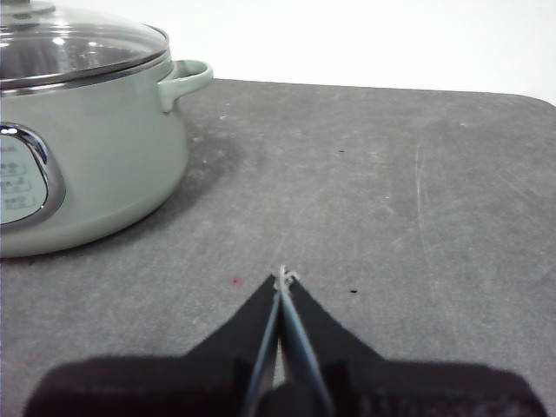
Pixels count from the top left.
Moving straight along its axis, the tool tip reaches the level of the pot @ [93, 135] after 15.2 centimetres.
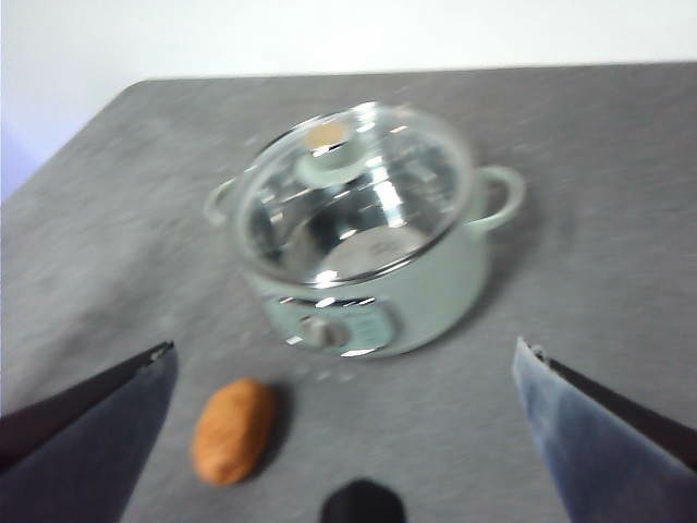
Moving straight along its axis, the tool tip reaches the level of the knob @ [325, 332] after 24.6 centimetres.
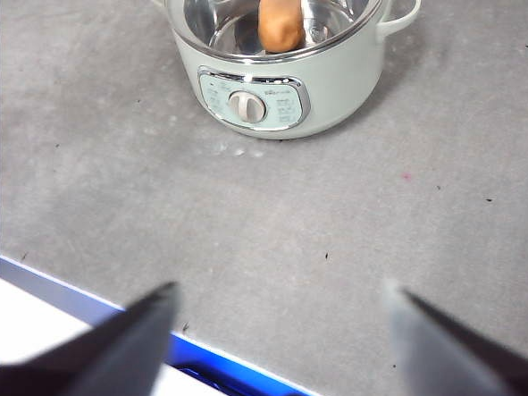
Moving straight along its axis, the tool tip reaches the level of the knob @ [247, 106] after 31.6 centimetres.
